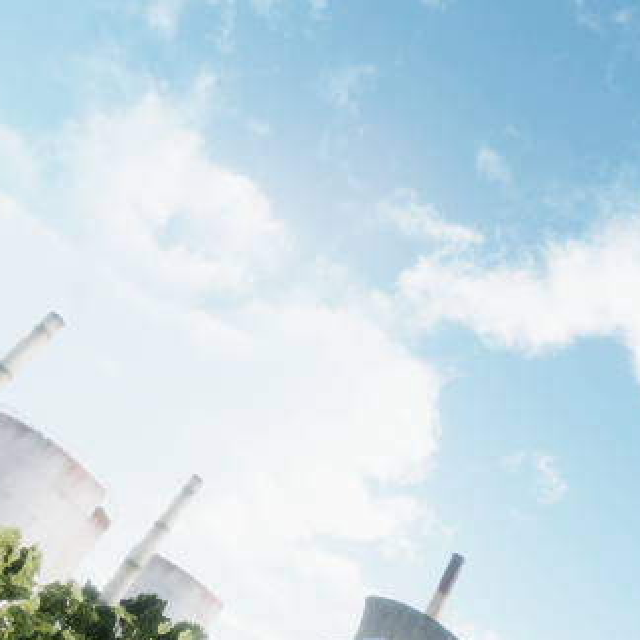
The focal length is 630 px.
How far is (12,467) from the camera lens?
172 feet

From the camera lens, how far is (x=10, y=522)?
167ft

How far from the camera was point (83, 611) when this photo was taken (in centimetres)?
2780

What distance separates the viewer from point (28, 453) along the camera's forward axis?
175 feet

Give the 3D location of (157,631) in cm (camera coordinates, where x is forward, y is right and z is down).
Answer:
(3030, -837, 1608)

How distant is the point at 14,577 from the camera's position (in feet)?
74.0

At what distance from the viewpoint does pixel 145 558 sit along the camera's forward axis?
205ft

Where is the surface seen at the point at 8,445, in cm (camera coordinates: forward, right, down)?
(5343, -2694, 1124)

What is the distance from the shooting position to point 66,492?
5430cm

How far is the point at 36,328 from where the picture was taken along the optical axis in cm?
5406

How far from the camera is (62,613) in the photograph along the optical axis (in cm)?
2766
